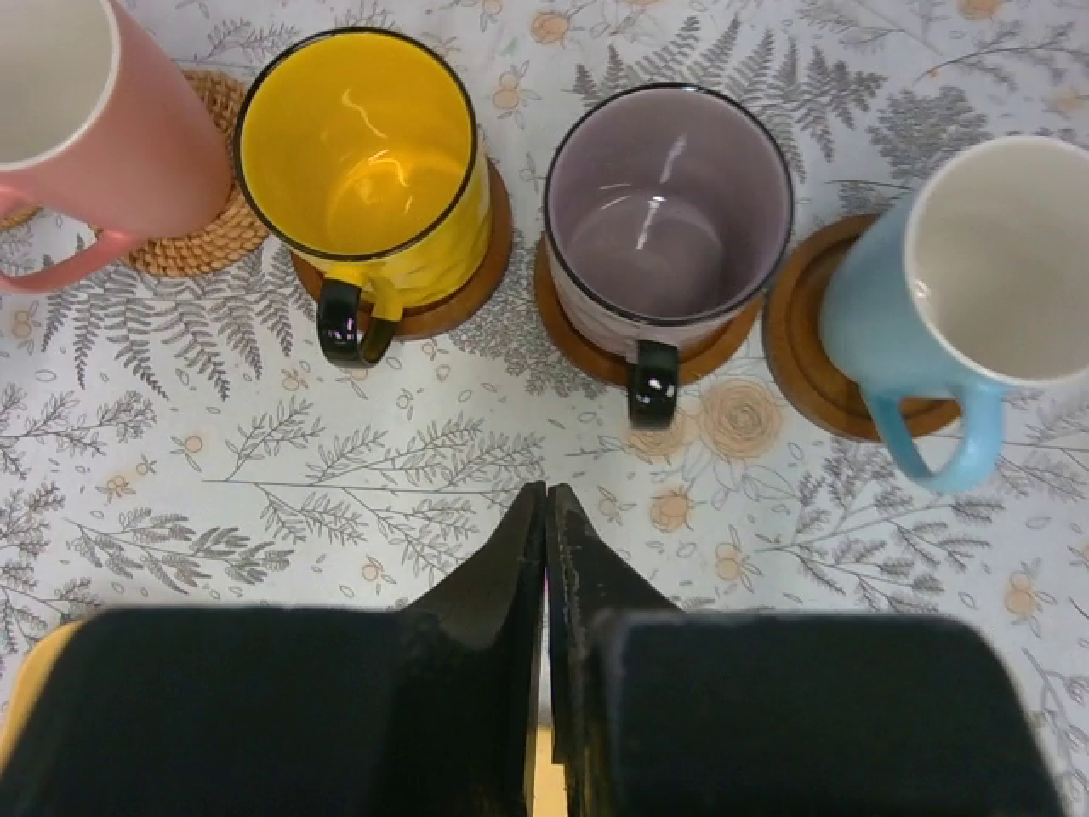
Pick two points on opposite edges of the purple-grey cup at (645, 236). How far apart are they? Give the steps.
Actual size ≈ 8.3 cm
Endpoints: (550, 170), (744, 305)
Size in pixels = √((744 − 550)² + (305 − 170)²) = 236 px
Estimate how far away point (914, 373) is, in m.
0.24
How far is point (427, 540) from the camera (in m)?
0.32
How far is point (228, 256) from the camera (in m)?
0.33
